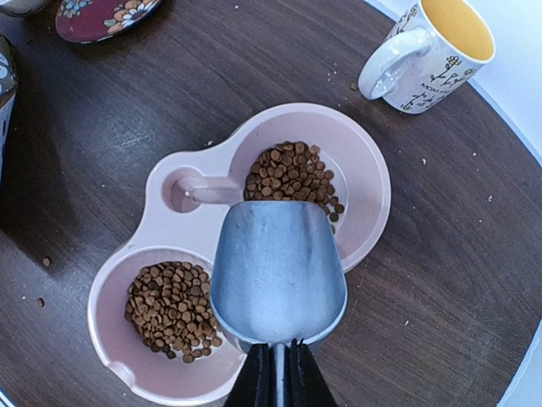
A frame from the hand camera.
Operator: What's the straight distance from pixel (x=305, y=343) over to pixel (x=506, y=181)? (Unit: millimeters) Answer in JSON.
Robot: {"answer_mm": 376}
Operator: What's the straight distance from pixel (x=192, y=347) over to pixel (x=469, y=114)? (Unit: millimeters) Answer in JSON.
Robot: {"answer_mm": 417}
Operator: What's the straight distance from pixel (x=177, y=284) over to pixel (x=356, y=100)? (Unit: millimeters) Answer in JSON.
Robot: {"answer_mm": 253}
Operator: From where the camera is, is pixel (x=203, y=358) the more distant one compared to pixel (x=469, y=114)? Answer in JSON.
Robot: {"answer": false}
